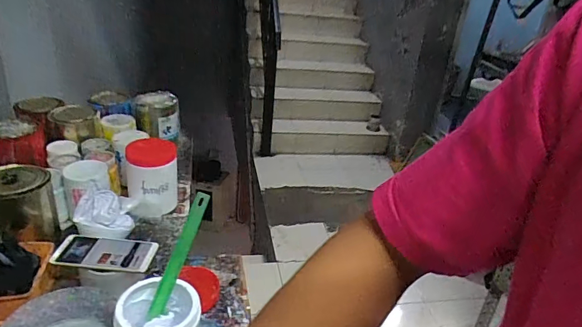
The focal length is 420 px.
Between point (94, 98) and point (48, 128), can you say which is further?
point (94, 98)

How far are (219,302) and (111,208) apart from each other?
285 millimetres

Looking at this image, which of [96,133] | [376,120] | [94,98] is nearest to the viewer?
[96,133]

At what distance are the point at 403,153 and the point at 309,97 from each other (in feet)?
2.456

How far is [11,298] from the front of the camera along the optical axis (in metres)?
0.601

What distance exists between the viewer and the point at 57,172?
84.0cm

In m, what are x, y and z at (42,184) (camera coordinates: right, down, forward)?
(-0.425, 0.037, 0.718)

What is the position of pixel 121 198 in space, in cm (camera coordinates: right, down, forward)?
(-33.4, 6.8, 82.6)

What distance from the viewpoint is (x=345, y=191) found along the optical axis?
2.607 m

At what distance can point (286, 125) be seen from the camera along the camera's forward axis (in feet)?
9.253

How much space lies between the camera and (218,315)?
0.680 metres

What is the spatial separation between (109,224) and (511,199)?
2.384ft

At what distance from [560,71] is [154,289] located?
508 millimetres

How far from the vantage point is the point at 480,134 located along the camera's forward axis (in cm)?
26.7

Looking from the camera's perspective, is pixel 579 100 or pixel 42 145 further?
pixel 42 145

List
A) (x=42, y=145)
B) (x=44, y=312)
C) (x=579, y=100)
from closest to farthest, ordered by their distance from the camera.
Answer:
(x=579, y=100)
(x=44, y=312)
(x=42, y=145)

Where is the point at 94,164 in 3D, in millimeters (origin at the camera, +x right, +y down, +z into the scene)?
(-399, 2, 853)

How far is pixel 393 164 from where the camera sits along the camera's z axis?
8.939ft

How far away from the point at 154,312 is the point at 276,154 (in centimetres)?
245.3

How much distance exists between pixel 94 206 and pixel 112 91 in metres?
0.428

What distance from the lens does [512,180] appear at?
25.1cm

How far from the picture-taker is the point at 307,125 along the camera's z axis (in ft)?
8.979

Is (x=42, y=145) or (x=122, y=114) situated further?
(x=122, y=114)
